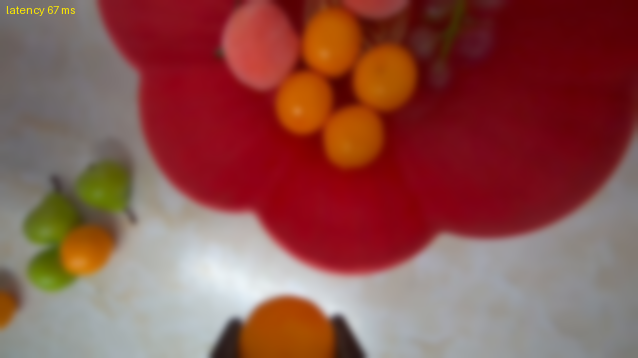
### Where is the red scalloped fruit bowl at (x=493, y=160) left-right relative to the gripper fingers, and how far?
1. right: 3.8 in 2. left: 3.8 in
1.

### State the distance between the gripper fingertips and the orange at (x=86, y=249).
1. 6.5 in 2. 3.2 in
1.

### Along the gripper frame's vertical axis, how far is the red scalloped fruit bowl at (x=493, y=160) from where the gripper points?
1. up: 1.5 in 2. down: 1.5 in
1.

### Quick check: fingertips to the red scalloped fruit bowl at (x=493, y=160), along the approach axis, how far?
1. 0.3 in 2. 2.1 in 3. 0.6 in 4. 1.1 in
2.

